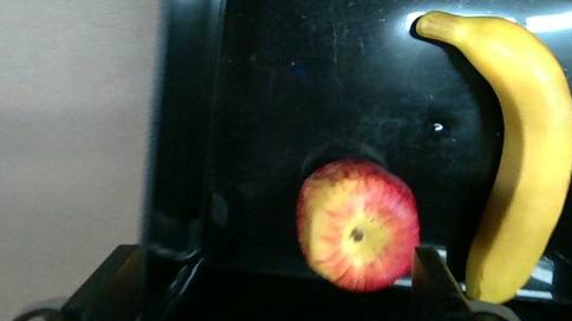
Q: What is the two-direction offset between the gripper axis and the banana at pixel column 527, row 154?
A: 142 mm right, then 20 mm up
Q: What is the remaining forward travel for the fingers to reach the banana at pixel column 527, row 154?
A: Around 109 mm
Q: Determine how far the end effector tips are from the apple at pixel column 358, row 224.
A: Around 89 mm
